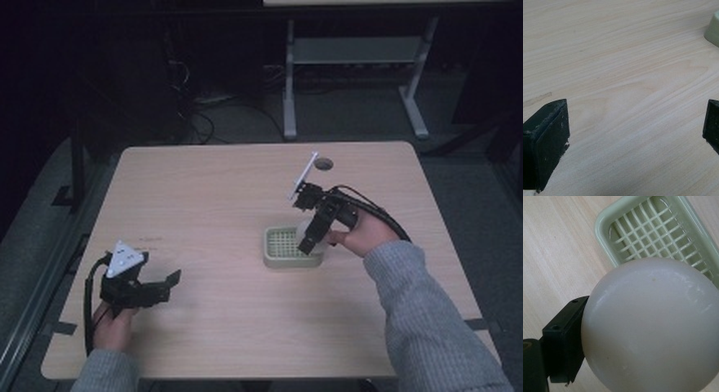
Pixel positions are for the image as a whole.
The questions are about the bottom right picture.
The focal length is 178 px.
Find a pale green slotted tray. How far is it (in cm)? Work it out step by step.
Position in the image: (664, 236)
Edges: (597, 218), (717, 249)
Span in the image = sqrt((717 - 597)^2 + (249 - 218)^2) = 124 px
Physical span: about 10.8 cm
Depth = focal length * physical span / span in the image = 178 * 10.8 / 124 = 15.5 cm
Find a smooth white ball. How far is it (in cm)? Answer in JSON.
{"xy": [656, 322], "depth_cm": 7.1}
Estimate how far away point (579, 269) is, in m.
0.193
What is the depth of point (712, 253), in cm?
15.4
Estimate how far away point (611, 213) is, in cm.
15.6
